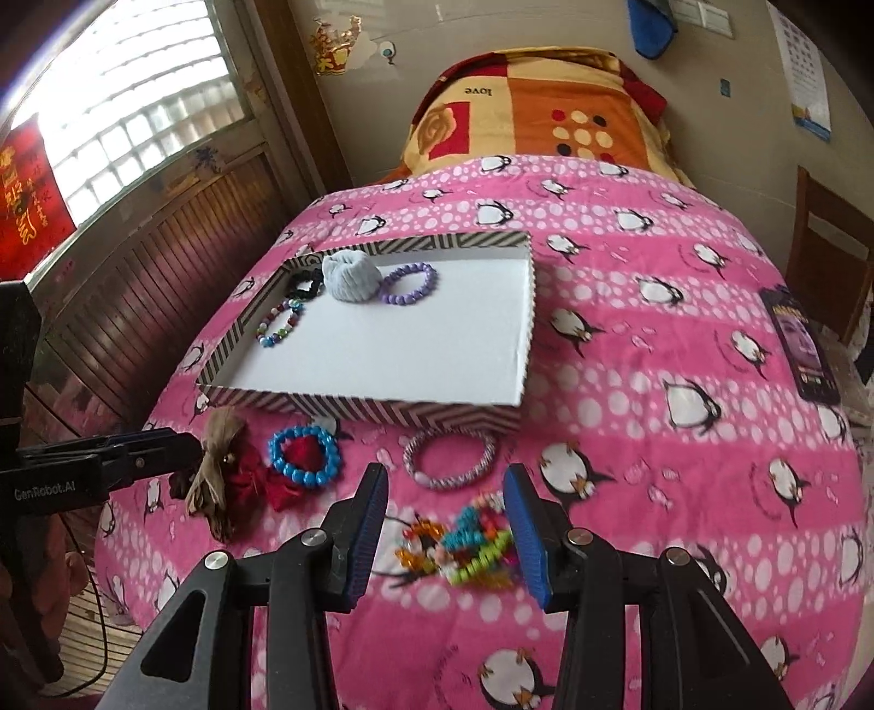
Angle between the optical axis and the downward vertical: 44 deg
